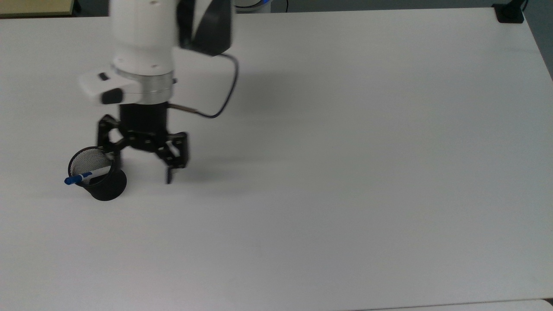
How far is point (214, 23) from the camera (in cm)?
57.9
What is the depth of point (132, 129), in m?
0.592
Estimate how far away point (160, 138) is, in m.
0.627
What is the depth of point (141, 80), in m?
0.540
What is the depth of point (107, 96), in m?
0.528
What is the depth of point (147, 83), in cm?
54.4
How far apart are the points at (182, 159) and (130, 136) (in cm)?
9.0
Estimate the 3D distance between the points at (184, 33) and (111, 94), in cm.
14.7
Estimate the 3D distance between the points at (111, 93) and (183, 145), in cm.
14.6
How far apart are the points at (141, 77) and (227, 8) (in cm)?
16.7
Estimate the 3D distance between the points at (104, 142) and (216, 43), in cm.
24.9
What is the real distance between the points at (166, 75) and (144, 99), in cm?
4.7
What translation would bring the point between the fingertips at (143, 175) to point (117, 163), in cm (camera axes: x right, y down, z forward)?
-3.9, -2.1, -1.5
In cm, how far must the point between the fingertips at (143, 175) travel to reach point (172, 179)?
5.7
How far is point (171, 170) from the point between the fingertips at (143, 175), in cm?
6.2
